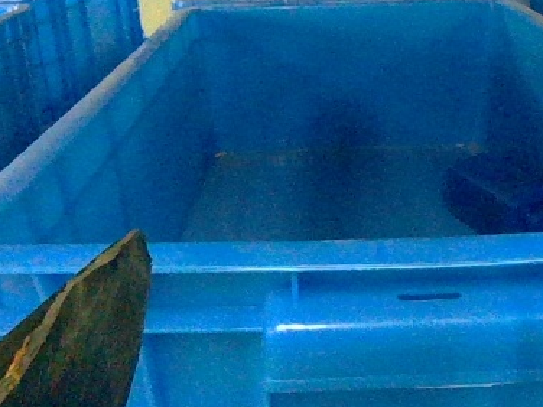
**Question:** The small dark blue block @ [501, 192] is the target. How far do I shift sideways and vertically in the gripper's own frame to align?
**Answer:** Right: 11.7 cm, down: 19.2 cm

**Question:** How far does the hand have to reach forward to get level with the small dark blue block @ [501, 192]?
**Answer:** About 26.9 cm

